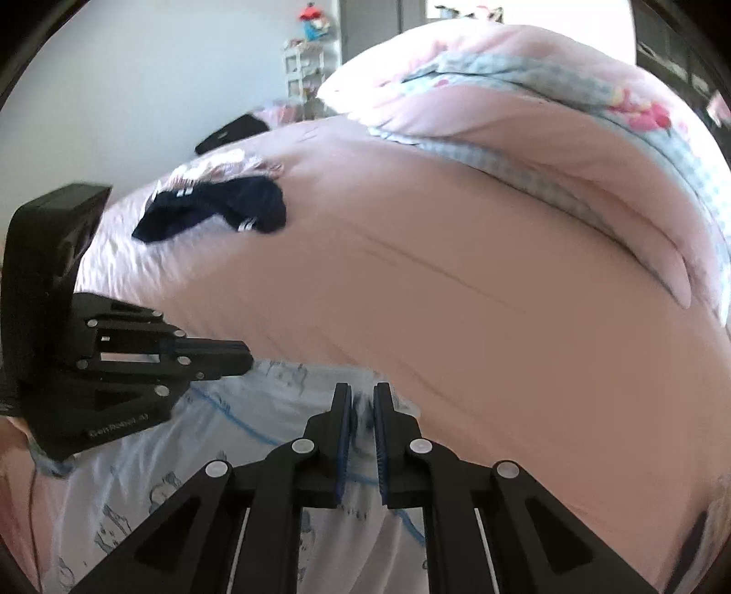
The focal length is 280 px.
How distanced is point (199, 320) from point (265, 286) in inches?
3.46

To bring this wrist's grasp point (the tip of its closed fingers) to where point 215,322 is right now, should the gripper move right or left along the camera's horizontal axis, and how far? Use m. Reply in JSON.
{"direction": "left", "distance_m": 0.164}

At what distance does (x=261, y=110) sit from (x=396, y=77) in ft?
6.287

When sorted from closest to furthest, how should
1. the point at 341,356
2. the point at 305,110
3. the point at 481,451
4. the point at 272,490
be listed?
the point at 272,490 → the point at 481,451 → the point at 341,356 → the point at 305,110

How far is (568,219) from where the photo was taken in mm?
420

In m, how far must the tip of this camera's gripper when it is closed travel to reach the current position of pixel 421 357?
0.130

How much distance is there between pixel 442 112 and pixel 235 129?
75.05 inches

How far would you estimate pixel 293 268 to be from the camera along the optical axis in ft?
1.105

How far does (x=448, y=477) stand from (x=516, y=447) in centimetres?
15.9

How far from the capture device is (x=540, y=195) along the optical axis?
43.5 cm

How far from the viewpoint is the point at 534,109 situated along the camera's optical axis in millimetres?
339

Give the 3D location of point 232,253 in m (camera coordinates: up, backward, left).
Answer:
(0.089, -0.365, 0.188)

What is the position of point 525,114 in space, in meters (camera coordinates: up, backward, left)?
(0.367, -0.354, -0.294)

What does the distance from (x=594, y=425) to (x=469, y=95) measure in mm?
583

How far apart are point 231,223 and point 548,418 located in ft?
1.597

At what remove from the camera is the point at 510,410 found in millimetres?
210

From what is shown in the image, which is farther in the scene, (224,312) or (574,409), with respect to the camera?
(224,312)

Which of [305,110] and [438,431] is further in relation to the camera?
[305,110]

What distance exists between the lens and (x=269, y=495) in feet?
0.217

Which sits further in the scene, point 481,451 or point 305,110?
point 305,110

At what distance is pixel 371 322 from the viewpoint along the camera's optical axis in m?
0.279

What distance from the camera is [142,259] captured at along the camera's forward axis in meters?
0.374

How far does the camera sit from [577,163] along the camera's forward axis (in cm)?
33.1

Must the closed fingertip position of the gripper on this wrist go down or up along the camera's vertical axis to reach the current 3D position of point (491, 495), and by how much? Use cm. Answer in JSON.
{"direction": "down", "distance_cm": 2.1}

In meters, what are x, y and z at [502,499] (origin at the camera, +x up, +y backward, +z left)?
(-0.055, -0.064, -0.041)

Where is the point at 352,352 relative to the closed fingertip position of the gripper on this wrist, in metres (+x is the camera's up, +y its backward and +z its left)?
(0.003, -0.126, 0.012)

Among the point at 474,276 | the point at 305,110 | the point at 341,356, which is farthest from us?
the point at 305,110
